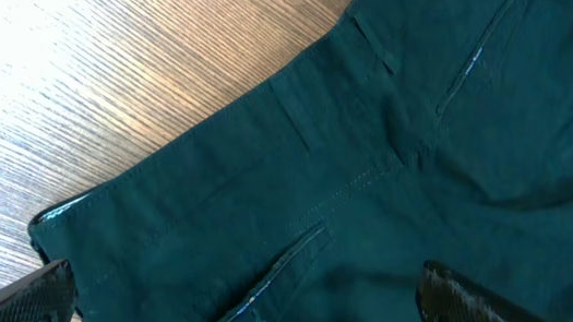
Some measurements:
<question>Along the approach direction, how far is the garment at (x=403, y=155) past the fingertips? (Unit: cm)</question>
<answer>15.3</answer>
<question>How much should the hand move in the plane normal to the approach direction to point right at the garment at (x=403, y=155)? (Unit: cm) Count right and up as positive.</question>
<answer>10.9, -4.0</answer>
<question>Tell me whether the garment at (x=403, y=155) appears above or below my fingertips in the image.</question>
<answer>above</answer>
